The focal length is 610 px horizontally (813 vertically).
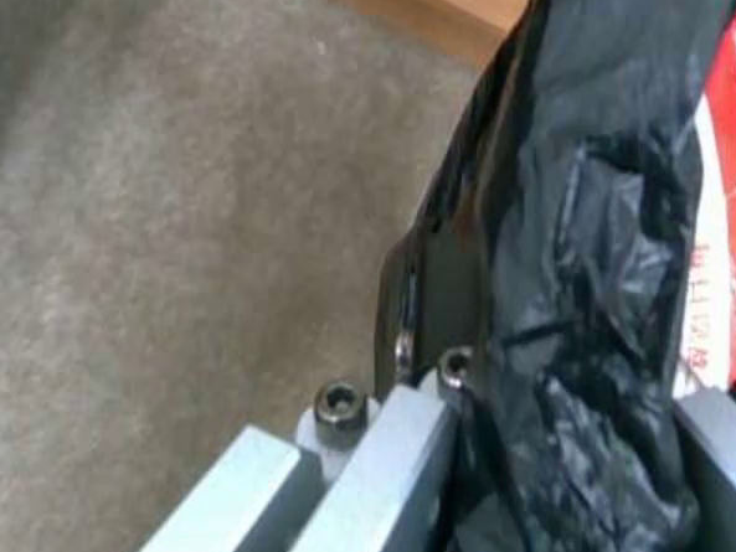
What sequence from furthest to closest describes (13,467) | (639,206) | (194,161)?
(194,161), (13,467), (639,206)

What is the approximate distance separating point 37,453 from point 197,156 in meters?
0.20

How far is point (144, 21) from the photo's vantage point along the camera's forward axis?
1.733 ft

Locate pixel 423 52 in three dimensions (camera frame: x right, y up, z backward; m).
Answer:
(0.055, 0.164, -0.581)

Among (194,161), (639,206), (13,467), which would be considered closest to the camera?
(639,206)

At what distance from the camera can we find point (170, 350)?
1.563 feet

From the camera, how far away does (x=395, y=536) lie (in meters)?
0.07

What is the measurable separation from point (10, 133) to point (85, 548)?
0.776 ft

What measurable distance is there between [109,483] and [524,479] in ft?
1.42

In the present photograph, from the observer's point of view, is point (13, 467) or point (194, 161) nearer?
point (13, 467)

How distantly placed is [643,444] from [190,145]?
1.597ft

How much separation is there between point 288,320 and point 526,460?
1.426 ft

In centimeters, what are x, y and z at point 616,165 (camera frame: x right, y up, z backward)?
(3.1, 1.0, -7.1)

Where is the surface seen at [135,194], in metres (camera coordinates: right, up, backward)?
(-0.179, 0.049, -0.496)

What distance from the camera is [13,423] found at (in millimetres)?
446

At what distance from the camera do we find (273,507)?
0.08 meters

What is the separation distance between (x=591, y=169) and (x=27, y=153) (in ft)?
1.66

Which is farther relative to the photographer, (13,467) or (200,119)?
(200,119)

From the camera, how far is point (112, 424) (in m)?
0.46

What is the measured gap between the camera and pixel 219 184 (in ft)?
1.68

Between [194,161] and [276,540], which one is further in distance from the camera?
[194,161]

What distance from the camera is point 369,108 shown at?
0.56 meters

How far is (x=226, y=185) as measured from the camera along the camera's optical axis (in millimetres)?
513
